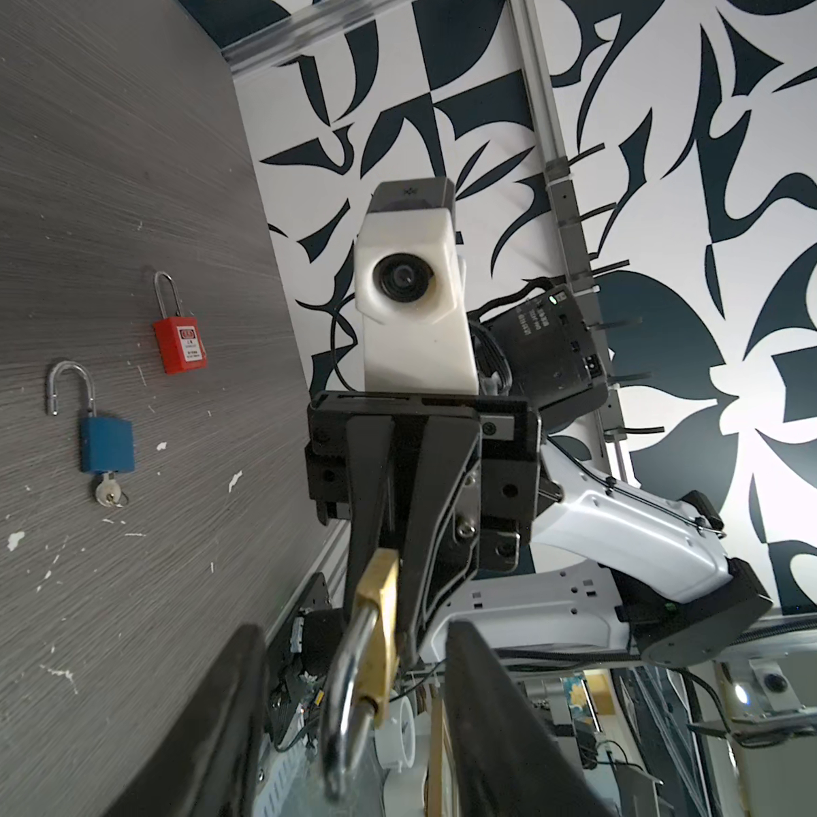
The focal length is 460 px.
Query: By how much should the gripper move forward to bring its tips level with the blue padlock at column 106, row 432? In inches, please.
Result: 8.3 inches.
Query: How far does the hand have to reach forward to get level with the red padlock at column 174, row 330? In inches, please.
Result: Still 12.7 inches.
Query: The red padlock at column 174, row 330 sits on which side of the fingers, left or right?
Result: Left, as far as I can tell.
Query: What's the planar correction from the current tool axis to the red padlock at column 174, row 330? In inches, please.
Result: Shift 5.9 inches to the left and 1.9 inches down.
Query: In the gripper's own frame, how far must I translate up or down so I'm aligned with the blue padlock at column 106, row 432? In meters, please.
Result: Move 0.078 meters down.
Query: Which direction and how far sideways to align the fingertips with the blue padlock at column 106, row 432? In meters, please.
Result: 0.166 meters to the left, more or less.
